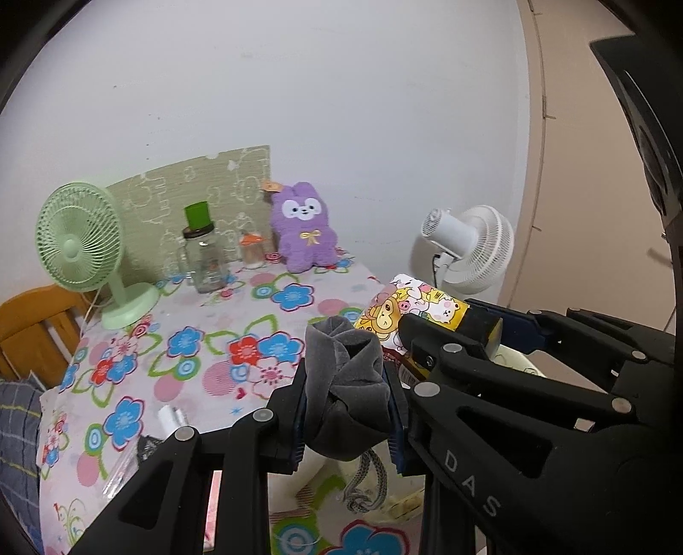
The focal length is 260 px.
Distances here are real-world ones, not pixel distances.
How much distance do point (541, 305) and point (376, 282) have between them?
92.9 cm

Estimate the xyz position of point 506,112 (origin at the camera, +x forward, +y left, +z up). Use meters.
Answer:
(0.706, -0.652, 0.750)

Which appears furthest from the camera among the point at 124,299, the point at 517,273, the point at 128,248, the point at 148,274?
the point at 517,273

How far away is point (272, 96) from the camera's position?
18.33 inches

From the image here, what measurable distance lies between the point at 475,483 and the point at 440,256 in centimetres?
75.2

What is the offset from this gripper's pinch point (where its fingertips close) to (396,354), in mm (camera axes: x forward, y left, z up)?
(2, -27, 6)

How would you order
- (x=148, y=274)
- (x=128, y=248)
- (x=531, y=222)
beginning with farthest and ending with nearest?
(x=531, y=222), (x=148, y=274), (x=128, y=248)

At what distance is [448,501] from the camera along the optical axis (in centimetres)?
4.3

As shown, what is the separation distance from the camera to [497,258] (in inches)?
24.10

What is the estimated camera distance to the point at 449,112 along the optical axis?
64.5cm

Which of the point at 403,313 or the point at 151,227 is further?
the point at 151,227

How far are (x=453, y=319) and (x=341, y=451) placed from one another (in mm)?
82

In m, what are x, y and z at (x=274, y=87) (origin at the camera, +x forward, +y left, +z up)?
(0.454, 0.165, 0.497)

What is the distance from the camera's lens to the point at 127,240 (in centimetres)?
48.1

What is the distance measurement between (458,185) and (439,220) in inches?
11.28

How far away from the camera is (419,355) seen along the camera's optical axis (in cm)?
10.6

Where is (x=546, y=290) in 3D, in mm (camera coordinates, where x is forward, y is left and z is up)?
(900, -885, 37)

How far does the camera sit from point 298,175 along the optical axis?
60.1cm

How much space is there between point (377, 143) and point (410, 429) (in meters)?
0.737

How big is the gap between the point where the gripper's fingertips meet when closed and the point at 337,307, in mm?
332

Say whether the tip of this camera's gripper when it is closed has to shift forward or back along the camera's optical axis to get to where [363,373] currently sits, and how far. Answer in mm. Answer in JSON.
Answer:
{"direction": "back", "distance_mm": 42}

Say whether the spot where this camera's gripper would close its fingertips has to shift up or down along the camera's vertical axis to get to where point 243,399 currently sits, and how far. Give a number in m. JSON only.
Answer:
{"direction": "down", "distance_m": 0.093}

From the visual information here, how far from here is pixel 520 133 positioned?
29.27 inches

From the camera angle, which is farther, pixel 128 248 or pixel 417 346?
pixel 128 248

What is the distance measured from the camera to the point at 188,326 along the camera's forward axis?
41.7cm

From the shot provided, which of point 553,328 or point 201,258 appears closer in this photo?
point 553,328

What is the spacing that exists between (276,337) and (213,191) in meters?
0.400
